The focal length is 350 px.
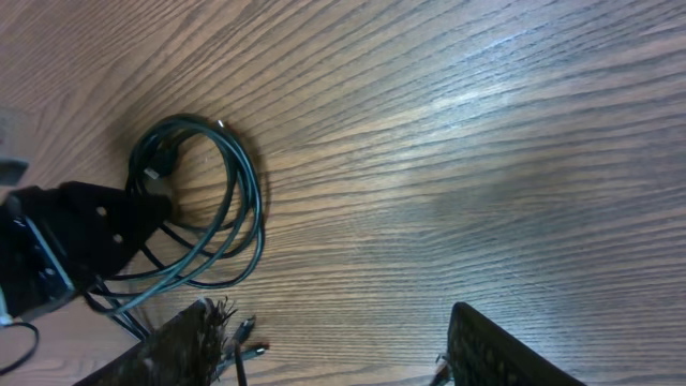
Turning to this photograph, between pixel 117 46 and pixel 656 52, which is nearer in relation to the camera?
pixel 656 52

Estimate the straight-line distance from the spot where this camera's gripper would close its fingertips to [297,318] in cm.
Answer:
18.7

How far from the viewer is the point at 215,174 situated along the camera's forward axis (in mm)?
274

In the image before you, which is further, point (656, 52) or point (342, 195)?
point (342, 195)

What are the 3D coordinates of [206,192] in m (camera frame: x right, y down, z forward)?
(-0.108, 0.001, 0.282)

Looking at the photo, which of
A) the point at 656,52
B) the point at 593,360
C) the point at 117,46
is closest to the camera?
the point at 656,52

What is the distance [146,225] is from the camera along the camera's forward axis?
253 mm

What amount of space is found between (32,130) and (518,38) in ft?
1.54

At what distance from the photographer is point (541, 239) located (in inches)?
7.31

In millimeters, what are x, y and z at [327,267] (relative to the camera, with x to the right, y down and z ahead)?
(-9, 54, 247)

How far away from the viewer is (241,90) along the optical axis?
249 mm

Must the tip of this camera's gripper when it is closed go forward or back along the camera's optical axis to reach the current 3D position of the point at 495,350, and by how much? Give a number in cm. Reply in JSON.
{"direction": "back", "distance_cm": 2.6}

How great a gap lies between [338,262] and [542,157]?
0.461 feet

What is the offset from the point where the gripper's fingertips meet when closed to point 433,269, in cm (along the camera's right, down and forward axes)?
(5.8, 1.3, 11.9)

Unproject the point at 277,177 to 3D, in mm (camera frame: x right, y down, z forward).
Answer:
(-45, -10, 250)

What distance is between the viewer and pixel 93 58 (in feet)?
1.02

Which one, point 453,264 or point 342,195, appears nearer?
point 453,264

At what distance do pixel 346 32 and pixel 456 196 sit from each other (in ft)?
0.39

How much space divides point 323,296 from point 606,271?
17.1 centimetres

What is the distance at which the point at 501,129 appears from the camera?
18.4cm

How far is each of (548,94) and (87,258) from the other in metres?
0.27

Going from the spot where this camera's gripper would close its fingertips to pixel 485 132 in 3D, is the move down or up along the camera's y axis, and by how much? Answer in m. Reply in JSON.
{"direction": "up", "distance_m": 0.067}

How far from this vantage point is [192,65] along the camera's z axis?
26.4 cm

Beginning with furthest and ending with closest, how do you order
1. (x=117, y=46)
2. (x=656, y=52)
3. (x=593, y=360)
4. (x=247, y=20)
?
(x=117, y=46) > (x=247, y=20) > (x=593, y=360) > (x=656, y=52)

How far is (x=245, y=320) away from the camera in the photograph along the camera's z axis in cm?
29.1

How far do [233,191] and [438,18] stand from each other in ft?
0.59

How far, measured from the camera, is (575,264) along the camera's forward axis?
18.1 cm
